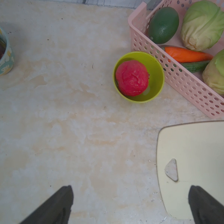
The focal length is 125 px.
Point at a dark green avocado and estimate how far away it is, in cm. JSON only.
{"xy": [163, 25], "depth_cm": 29.0}
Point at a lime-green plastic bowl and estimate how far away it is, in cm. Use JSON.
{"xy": [156, 81], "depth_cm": 28.1}
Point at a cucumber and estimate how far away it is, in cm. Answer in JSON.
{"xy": [195, 65], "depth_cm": 30.5}
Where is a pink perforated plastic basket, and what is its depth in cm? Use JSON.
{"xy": [185, 87], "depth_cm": 27.7}
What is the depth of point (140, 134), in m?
0.291
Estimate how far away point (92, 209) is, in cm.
25.6
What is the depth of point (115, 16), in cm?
35.0
